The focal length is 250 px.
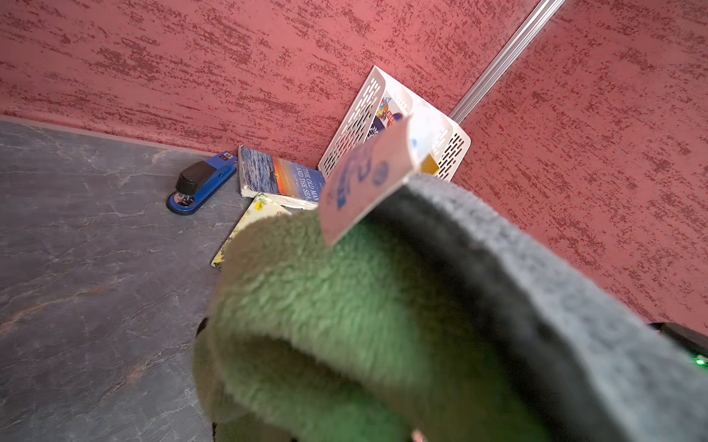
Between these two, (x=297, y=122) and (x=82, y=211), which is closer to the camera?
(x=82, y=211)

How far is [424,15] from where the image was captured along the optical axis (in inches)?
19.98

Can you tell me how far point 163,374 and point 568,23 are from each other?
1011 millimetres

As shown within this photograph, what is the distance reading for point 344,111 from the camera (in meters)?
0.601

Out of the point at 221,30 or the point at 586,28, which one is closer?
the point at 221,30

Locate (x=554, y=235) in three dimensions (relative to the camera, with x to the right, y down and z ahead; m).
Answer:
(0.511, 0.039, 0.622)

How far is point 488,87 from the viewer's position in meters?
0.727

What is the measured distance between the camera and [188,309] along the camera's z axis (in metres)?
0.311

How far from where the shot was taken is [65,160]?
1.111 ft

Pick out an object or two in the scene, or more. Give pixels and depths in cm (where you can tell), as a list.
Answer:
- cloth [345,306]: 5.5 cm
- white tag [363,183]

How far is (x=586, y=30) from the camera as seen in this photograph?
58.3cm

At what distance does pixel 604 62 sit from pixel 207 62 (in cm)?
83.1

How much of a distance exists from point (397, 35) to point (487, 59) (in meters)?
0.333

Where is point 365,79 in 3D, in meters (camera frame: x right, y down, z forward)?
(0.032, -0.296, 0.558)

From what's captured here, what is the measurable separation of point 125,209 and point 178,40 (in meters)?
0.246

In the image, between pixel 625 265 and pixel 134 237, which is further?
pixel 625 265

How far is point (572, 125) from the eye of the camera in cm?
60.0

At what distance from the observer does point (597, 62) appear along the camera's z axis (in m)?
0.570
